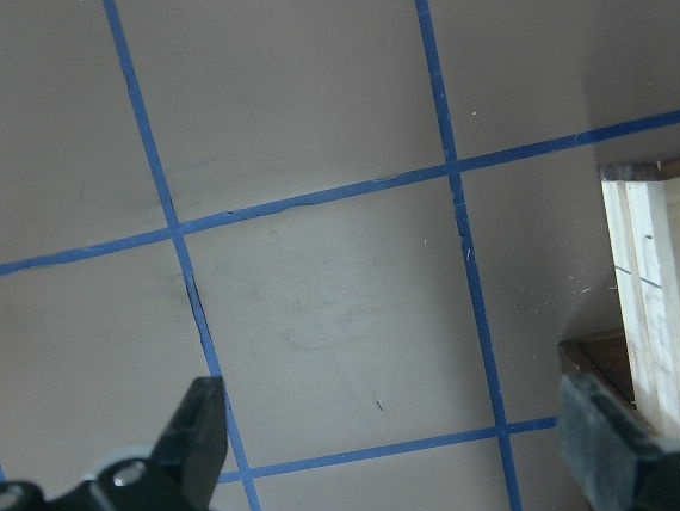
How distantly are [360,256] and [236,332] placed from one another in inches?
5.10

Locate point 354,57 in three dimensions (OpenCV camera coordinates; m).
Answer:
(0.012, -0.156, 0.436)

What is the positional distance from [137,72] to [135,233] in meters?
0.13

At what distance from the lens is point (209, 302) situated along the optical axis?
49.0cm

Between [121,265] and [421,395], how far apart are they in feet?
0.94

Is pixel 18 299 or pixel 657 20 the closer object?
pixel 657 20

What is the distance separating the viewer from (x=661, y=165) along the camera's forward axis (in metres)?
0.26

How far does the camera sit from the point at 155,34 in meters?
0.45

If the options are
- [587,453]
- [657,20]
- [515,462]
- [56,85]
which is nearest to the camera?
[587,453]

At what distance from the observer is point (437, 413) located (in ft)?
1.62

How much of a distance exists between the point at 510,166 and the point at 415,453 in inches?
10.46

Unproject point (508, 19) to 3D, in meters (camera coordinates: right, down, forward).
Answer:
(0.129, -0.181, 0.421)

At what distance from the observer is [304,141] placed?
0.45 metres

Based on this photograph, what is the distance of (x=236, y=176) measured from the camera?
1.523ft

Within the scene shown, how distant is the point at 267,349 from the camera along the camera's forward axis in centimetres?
49.5

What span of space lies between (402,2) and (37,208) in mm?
350

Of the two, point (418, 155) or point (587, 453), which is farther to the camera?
point (418, 155)

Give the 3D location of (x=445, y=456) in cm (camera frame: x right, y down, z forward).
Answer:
(9.5, 18.1, 50.3)

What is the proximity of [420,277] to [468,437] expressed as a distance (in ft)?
0.50

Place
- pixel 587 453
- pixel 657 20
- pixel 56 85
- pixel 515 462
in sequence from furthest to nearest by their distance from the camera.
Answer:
pixel 515 462 → pixel 56 85 → pixel 657 20 → pixel 587 453

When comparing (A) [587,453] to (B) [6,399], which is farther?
(B) [6,399]

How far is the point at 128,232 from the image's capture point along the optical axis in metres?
0.48

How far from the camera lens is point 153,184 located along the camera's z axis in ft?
1.55
